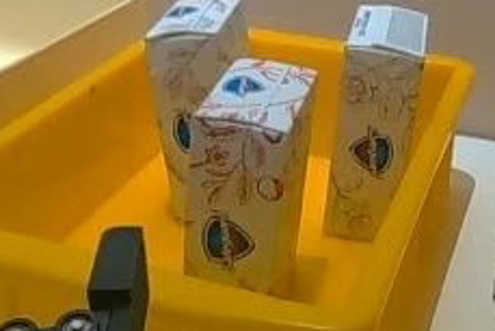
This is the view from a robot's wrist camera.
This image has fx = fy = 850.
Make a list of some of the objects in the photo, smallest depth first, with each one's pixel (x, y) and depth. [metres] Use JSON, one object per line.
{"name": "small patterned box", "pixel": [253, 128], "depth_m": 0.295}
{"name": "small patterned box", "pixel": [385, 48], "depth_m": 0.370}

